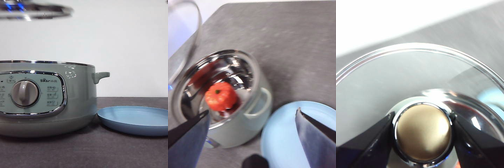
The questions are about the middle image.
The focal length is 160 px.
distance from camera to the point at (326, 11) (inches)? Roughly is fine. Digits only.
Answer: 23
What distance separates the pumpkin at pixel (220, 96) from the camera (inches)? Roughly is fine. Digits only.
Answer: 15
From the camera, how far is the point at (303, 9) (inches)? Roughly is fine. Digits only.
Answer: 26
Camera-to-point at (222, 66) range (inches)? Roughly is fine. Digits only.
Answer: 18
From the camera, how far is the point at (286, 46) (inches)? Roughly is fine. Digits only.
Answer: 22
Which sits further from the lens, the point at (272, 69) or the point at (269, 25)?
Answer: point at (269, 25)
